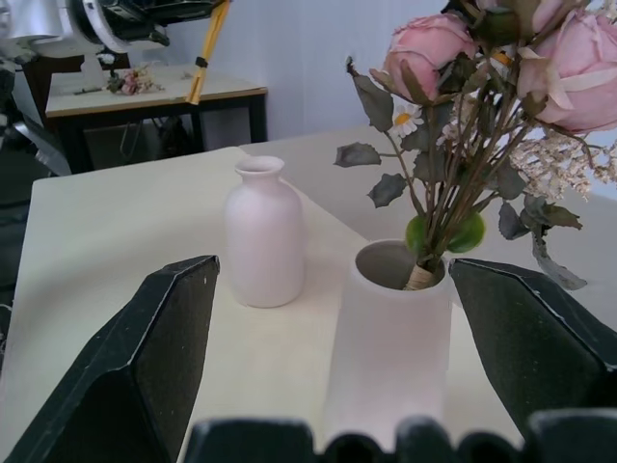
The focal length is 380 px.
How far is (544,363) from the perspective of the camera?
2.69 inches

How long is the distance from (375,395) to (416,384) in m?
0.024

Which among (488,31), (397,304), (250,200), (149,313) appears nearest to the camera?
(149,313)

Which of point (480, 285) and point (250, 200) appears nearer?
point (480, 285)

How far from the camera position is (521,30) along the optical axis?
14.0 centimetres

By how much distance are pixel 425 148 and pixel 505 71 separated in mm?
52

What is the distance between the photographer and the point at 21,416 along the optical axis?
28.2 centimetres

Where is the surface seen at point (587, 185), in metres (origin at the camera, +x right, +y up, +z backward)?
(0.134, 0.022, -0.178)

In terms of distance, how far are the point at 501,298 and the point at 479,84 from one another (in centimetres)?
11.3

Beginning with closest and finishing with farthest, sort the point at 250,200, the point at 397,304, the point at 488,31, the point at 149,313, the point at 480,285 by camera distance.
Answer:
the point at 149,313, the point at 480,285, the point at 488,31, the point at 397,304, the point at 250,200

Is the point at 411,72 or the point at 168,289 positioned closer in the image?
the point at 168,289

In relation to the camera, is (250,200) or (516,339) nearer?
(516,339)

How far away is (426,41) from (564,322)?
5.68 inches

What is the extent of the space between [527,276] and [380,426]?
0.591 ft

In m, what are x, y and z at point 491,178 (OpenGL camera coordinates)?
(0.087, 0.024, -0.177)

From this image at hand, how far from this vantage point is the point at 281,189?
34.4 centimetres

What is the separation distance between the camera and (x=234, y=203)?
339 millimetres

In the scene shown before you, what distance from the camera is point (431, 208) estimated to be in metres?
0.201

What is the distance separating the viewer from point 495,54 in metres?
0.154

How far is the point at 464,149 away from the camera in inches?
7.18

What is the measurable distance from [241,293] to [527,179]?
27.1 centimetres

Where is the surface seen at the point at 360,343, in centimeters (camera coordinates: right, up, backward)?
(3.1, -6.2, -20.9)

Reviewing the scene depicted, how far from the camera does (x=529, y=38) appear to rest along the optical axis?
14.1 cm
